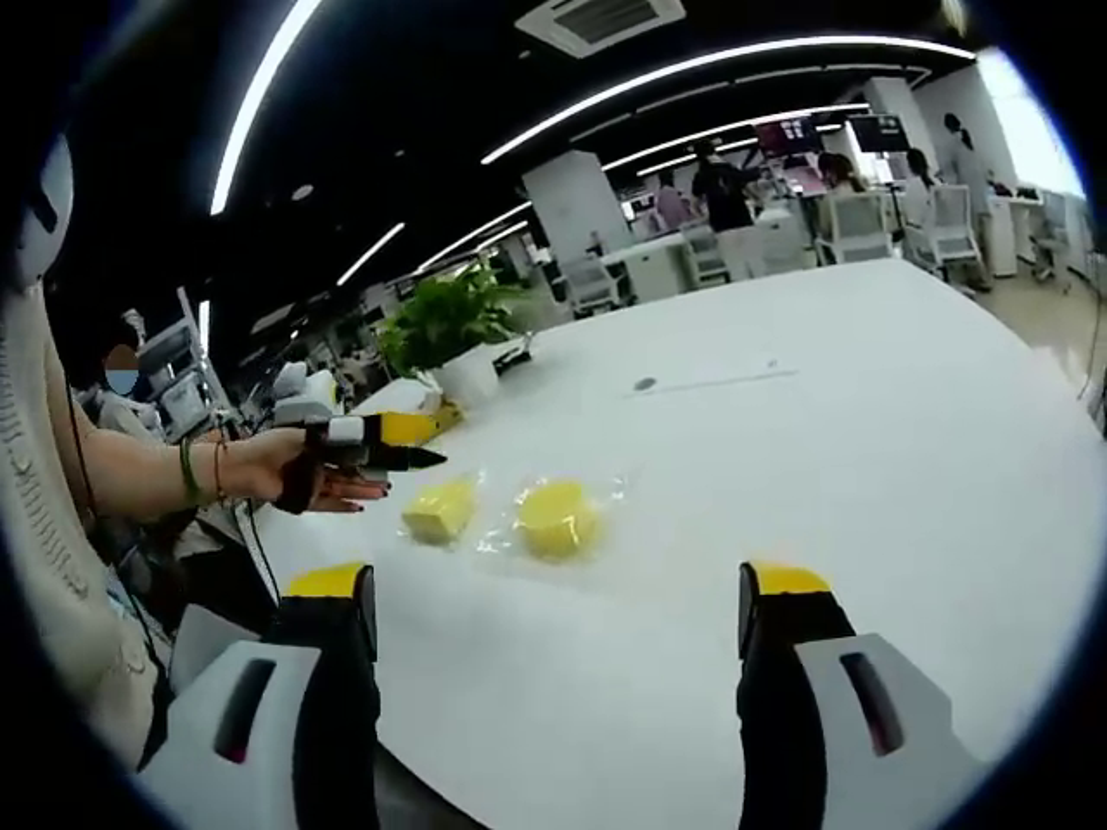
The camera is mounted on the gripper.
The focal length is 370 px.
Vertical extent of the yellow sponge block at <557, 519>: 4 centimeters
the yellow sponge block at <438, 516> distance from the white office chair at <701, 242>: 303 centimeters
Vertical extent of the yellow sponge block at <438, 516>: 4 centimeters
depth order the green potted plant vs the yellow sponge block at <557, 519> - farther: The green potted plant
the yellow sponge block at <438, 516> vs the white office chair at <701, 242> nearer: The yellow sponge block
